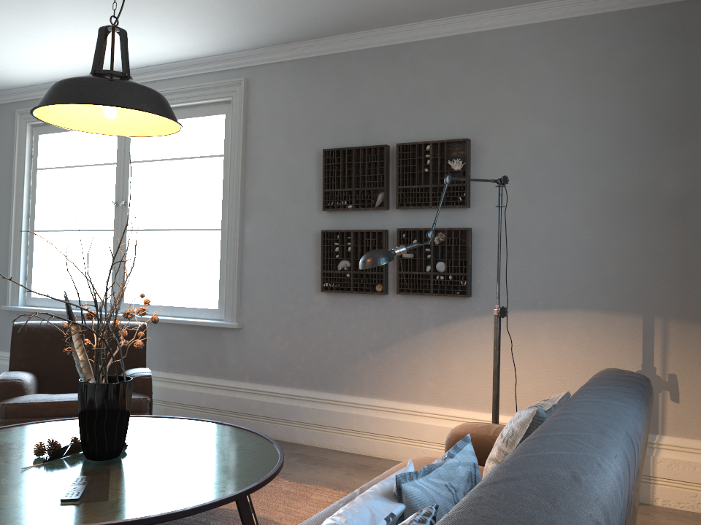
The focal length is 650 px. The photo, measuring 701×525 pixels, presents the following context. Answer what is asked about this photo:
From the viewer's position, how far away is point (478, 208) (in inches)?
153

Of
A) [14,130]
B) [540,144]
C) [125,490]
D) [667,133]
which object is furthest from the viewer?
[14,130]

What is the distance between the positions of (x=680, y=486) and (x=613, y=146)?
1.81 metres

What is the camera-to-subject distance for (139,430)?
105 inches

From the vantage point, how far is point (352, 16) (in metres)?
3.96

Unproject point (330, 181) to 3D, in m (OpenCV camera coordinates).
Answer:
(-0.13, -0.54, 4.30)

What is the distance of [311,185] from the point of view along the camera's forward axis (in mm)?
4441

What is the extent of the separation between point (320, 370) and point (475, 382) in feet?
3.49

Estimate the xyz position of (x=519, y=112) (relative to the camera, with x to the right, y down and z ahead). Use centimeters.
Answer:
(99, -88, 379)

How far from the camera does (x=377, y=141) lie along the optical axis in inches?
166

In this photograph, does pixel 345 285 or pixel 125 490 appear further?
pixel 345 285

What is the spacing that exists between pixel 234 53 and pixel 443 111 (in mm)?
1674

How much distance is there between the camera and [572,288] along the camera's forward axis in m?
3.62

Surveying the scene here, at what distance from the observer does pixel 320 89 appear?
174 inches

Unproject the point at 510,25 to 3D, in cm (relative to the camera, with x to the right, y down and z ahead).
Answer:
(95, -141, 382)

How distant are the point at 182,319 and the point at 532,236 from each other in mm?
2657

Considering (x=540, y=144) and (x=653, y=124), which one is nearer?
(x=653, y=124)

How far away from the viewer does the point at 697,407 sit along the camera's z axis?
3321 mm

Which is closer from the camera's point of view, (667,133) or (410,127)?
(667,133)

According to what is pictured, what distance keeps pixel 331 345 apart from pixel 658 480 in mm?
2054

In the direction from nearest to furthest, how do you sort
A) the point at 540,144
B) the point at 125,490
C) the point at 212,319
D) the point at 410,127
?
the point at 125,490 < the point at 540,144 < the point at 410,127 < the point at 212,319

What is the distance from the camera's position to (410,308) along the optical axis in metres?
4.07

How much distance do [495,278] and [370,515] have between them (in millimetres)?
2715
